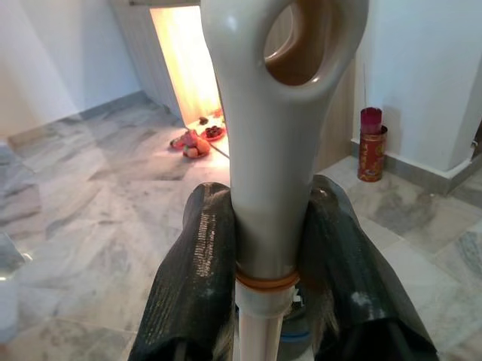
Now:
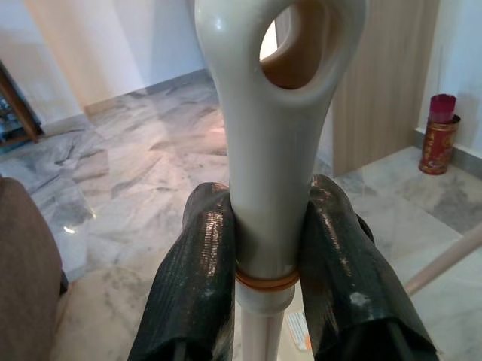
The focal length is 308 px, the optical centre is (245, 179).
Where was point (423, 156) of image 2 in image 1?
[360, 166]
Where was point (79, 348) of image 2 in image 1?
out of view
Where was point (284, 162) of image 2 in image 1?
moved
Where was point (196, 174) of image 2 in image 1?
[141, 203]
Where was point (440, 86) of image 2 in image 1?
[367, 100]
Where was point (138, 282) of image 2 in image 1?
[84, 333]
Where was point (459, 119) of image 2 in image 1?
[386, 129]
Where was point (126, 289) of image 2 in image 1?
[68, 344]
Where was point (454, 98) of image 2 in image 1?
[380, 111]
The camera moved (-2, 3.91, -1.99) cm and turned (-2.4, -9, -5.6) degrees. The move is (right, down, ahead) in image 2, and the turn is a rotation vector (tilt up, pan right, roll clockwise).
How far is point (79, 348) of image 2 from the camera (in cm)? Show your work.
In image 1: out of view, so can't triangulate
Estimated depth ≈ 88.8 cm
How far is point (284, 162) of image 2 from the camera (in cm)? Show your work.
In image 1: it moved, so can't triangulate
Estimated depth ≈ 6.7 cm
